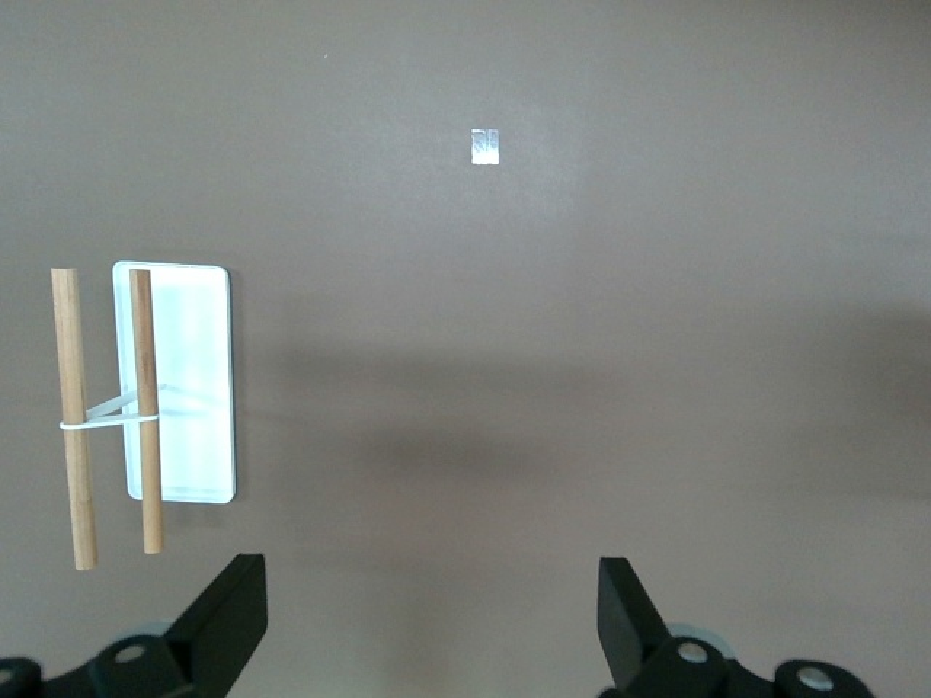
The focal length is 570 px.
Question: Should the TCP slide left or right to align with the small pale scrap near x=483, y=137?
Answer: right

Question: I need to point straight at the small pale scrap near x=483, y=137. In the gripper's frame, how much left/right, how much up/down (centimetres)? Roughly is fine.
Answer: 2cm right, then 23cm up

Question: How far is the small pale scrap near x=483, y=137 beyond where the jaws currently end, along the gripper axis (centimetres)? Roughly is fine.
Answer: 37cm

